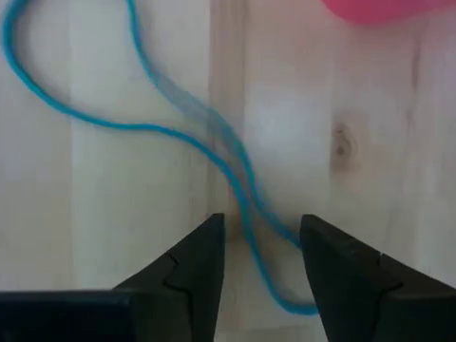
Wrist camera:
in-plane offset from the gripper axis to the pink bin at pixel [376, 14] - Right by 4.1 centimeters; up by 7.2 centimeters
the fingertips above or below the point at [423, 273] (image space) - Above
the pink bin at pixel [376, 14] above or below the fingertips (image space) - Above
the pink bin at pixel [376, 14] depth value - 11.1 centimeters
